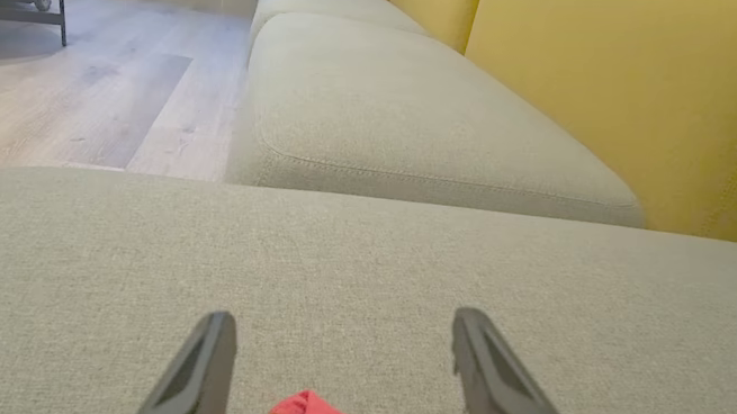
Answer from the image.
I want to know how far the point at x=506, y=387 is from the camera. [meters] 0.081 m, roughly.
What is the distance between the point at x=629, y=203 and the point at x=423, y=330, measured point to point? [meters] Straight line: 0.582 m.
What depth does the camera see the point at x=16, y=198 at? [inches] 15.1 in, roughly.
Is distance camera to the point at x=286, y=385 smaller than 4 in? no
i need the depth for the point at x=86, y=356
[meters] Maybe 0.246 m.
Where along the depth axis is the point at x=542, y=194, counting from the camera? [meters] The depth is 0.722 m.
